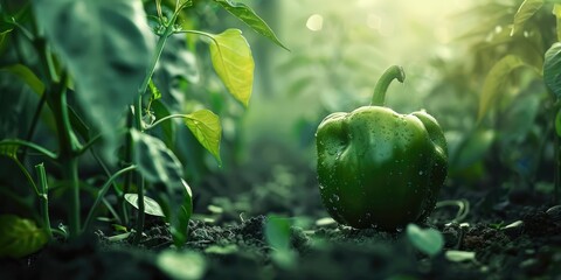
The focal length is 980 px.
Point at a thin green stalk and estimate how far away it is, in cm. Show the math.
Position in the image: (139, 113)
Opposite edges: (134, 242), (177, 11)
Span in pixels = sqrt((177 - 134)**2 + (242 - 11)**2) = 235 px
True span ~ 15.1 cm
Distance = focal length * true span / span in pixels = 980 * 15.1 / 235 = 63.0 cm
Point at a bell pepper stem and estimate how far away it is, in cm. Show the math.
Position in the image: (386, 83)
Opposite edges: (371, 105), (400, 67)
Span in pixels = sqrt((400 - 371)**2 + (105 - 67)**2) = 48 px
True span ~ 3.5 cm
Distance = focal length * true span / span in pixels = 980 * 3.5 / 48 = 71.5 cm
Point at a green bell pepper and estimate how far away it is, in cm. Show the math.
Position in the image: (380, 163)
Opposite edges: (367, 226), (400, 67)
Span in pixels = sqrt((400 - 367)**2 + (226 - 67)**2) = 162 px
True span ~ 11.2 cm
Distance = focal length * true span / span in pixels = 980 * 11.2 / 162 = 67.8 cm
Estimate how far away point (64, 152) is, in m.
0.574
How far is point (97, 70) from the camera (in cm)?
49.0
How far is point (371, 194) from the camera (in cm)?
66.2
